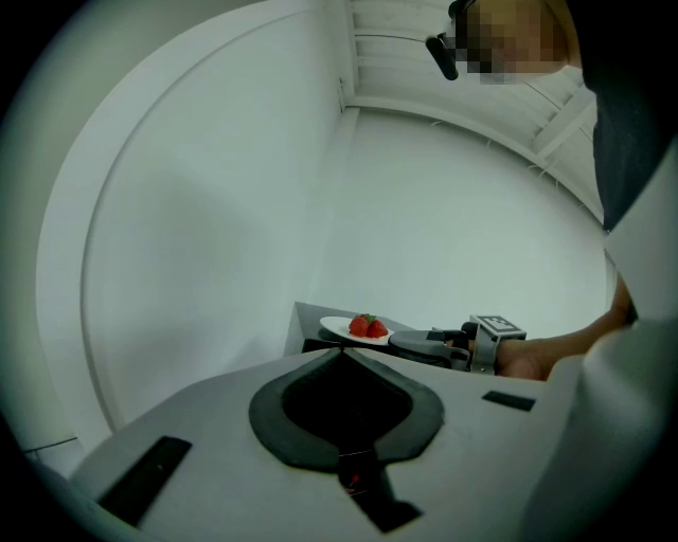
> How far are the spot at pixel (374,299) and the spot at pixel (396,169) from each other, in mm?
954 mm
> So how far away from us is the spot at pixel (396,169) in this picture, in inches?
41 in
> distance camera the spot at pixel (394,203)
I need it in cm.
101 cm
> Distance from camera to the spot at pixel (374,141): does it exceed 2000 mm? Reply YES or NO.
NO
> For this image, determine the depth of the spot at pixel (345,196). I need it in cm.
105 cm
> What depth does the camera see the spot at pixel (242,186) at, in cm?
45 cm
